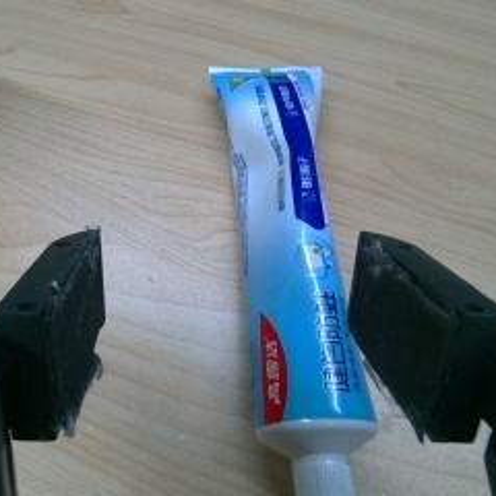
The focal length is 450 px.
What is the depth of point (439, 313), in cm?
7.3
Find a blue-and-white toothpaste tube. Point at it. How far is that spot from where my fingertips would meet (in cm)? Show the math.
Where the fingertips would meet: at (226, 274), depth ~ 11.2 cm
Blue-and-white toothpaste tube: at (315, 412), depth ~ 12.8 cm
Forward = object depth - fingertip depth = 12.8 - 11.2 = 1.6 cm
Right of the fingertips ~ 2.6 cm
Down from the fingertips ~ 4.0 cm
Total distance = sqrt(forward**2 + right**2 + down**2) = sqrt(1.6**2 + 2.6**2 + 4.0**2) = 5.0 cm
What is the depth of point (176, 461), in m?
0.156
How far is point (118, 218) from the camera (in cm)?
20.8
